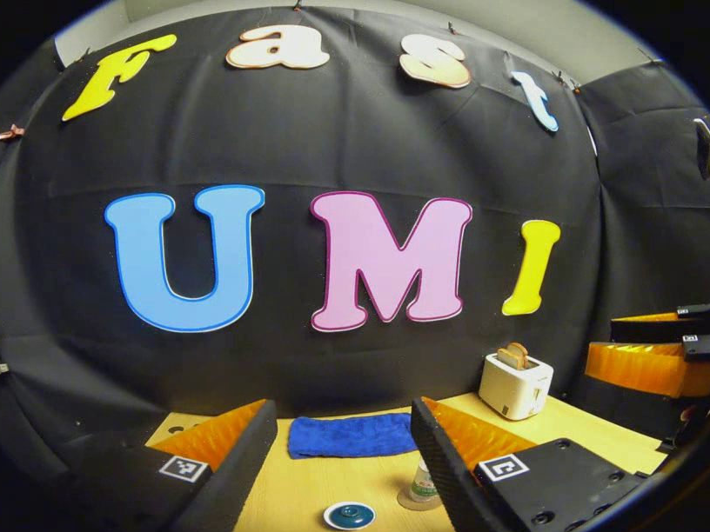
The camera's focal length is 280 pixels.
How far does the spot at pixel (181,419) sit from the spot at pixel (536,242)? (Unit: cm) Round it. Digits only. 113
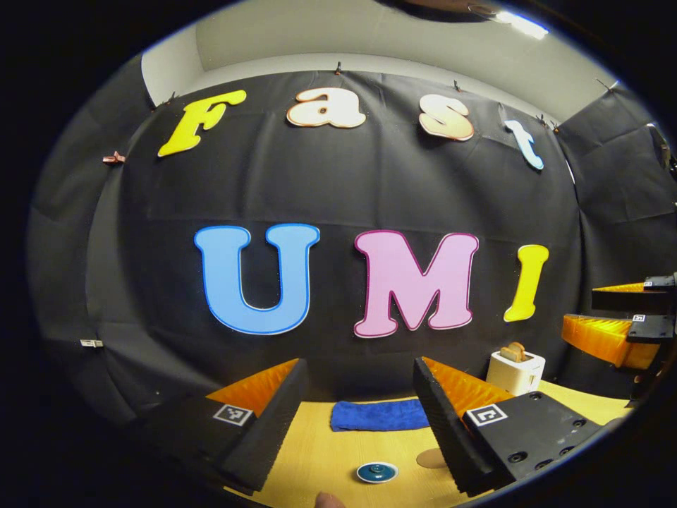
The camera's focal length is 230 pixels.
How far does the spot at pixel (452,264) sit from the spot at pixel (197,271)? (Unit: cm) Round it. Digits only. 67
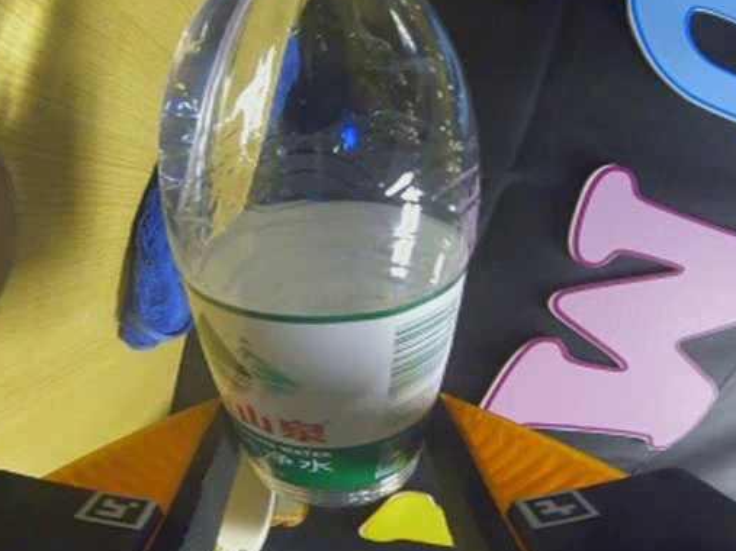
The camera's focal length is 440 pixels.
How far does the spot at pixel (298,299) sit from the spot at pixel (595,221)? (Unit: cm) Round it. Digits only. 42
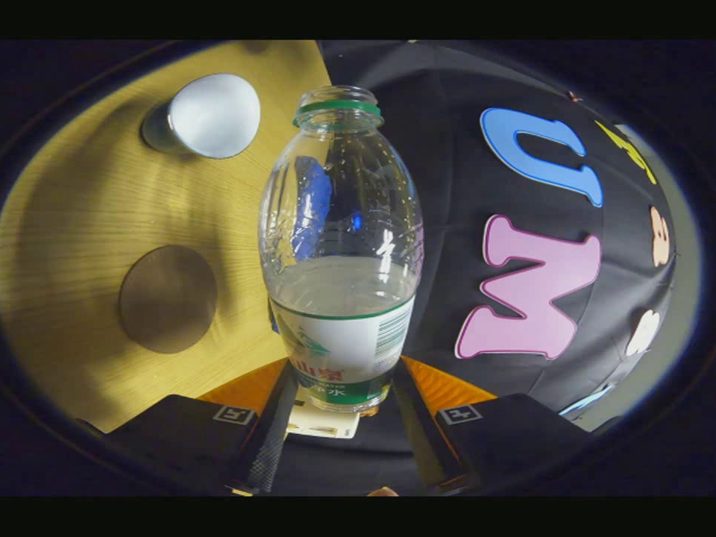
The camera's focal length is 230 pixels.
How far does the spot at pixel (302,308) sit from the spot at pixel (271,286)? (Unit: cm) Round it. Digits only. 2
